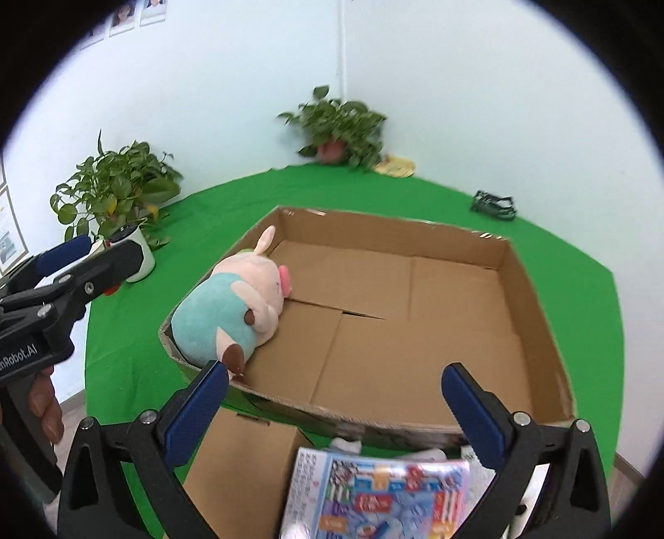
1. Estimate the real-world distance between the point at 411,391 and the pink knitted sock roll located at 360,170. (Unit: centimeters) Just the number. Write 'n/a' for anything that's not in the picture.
n/a
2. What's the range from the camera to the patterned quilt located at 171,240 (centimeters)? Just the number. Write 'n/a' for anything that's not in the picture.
n/a
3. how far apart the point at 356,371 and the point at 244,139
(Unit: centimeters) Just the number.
118.3
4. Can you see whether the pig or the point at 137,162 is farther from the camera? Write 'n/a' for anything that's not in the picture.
point at 137,162
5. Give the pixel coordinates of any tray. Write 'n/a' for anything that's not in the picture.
535,299
